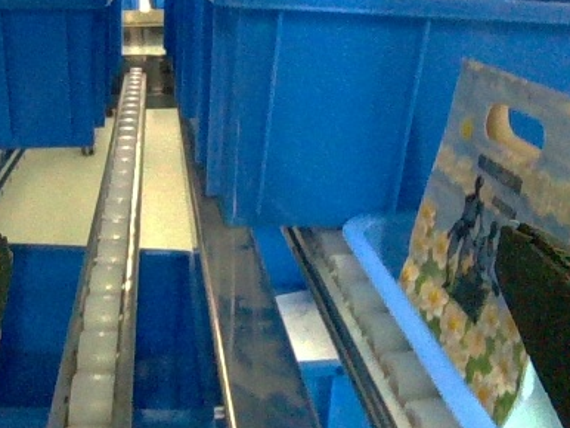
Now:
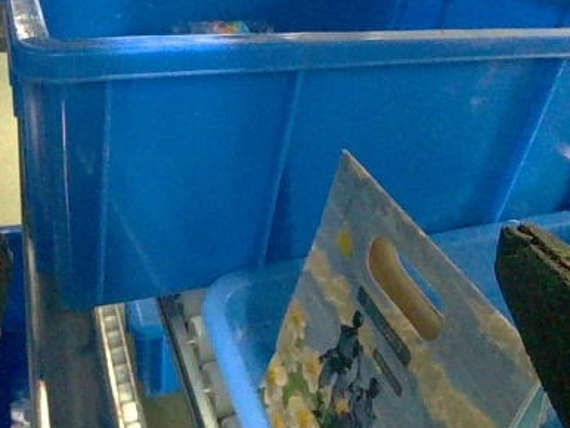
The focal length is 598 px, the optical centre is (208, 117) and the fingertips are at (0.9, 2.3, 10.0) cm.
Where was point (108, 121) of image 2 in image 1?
[276, 42]
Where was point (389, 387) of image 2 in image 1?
[505, 218]
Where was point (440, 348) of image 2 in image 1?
[543, 158]
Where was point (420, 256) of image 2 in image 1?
[524, 98]
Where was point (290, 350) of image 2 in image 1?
[421, 243]
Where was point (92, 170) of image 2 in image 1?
[261, 83]
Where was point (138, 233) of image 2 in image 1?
[293, 154]
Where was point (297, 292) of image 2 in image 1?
[427, 191]
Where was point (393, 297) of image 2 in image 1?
[506, 146]
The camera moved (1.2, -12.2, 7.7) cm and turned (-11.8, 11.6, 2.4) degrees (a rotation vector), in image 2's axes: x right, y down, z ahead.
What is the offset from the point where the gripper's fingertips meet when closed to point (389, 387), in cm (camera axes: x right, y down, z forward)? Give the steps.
In image 1: (505, 218)
Lens distortion: small
Without the rotation = (505, 218) rotated by (11.8, -11.6, -2.4) degrees = (365, 82)
Disparity in y = 82 − 387 = -305 px
Pixels from centre = 82 − 117 = -35 px
Depth = (focal length × move down − pixels from centre × move ahead) / disparity = (598 × (-12.2) − (-35) × 7.7) / (-305) = (-7295.6 − (-269.5)) / (-305) = -7026.1 / (-305) = 23.0 cm
Right of the camera = (x − centre x) × depth / focal length = (389 − 208) × 23.0 / 598 = 7.0 cm
Down from the camera = (y − centre y) × depth / focal length = (387 − 117) × 23.0 / 598 = 10.4 cm
Offset = (right, down, depth) − fingertips = (7.0, 10.4, 23.0) − (0.9, 2.3, 10.0) = (6.1, 8.1, 13.0) cm
Between the fingers? no
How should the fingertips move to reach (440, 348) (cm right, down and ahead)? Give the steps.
In image 1: (543, 158)
Lens distortion: small
Without the rotation = (543, 158) rotated by (11.8, -11.6, -2.4) degrees = (399, 25)
Disparity in y = 25 − 348 = -323 px
Pixels from centre = 25 − 117 = -92 px
Depth = (focal length × move down − pixels from centre × move ahead) / disparity = (598 × (-12.2) − (-92) × 7.7) / (-323) = (-7295.6 − (-708.4)) / (-323) = -6587.2 / (-323) = 20.4 cm
Right of the camera = (x − centre x) × depth / focal length = (440 − 208) × 20.4 / 598 = 7.9 cm
Down from the camera = (y − centre y) × depth / focal length = (348 − 117) × 20.4 / 598 = 7.9 cm
Offset = (right, down, depth) − fingertips = (7.9, 7.9, 20.4) − (0.9, 2.3, 10.0) = (7.0, 5.6, 10.4) cm
Between the fingers? no
